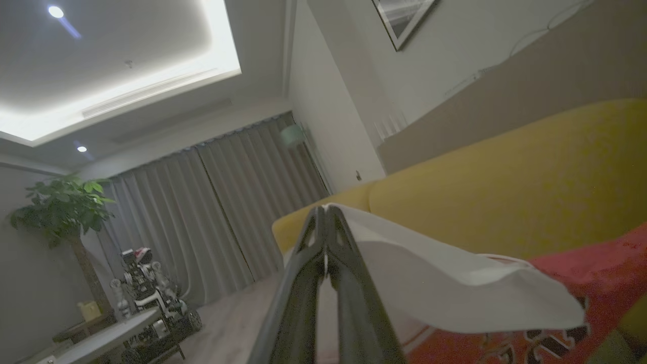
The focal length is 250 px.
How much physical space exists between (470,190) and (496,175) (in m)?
0.094

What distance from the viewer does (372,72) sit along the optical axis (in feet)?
5.851

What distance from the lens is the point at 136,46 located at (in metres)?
2.116

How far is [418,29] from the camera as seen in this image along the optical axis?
4.248 feet

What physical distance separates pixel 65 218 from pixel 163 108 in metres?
1.506

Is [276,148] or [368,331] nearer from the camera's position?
[368,331]

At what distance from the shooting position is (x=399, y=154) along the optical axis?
1524mm

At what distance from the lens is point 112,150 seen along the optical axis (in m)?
3.137

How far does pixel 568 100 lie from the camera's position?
2.074 feet

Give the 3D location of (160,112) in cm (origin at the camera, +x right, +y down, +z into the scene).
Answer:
(-193.9, -96.0, 290.1)

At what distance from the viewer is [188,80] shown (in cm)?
267.7

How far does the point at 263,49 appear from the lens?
265.0cm

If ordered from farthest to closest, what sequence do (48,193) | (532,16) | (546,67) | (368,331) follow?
(48,193)
(532,16)
(546,67)
(368,331)

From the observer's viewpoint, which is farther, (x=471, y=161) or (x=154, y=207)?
(x=154, y=207)

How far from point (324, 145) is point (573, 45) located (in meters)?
2.351

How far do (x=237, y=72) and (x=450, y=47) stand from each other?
233.7cm

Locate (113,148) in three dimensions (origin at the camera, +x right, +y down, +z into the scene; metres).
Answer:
(-2.719, -0.570, 3.118)
